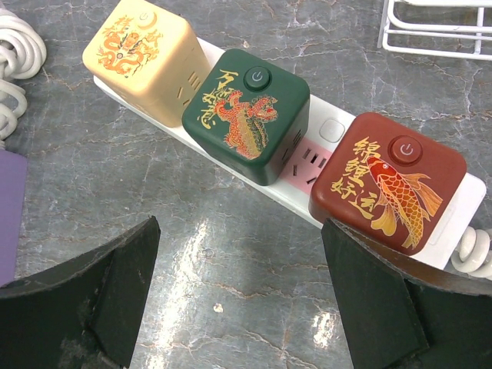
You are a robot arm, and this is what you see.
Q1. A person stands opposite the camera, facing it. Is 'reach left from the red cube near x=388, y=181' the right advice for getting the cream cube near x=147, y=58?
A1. no

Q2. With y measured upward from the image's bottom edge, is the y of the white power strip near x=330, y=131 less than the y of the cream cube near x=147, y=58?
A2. yes

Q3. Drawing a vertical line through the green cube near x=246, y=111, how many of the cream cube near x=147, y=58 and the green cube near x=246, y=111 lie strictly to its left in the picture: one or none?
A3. one

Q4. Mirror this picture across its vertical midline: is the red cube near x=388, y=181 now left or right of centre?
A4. left

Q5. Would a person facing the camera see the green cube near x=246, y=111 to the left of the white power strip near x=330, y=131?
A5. no

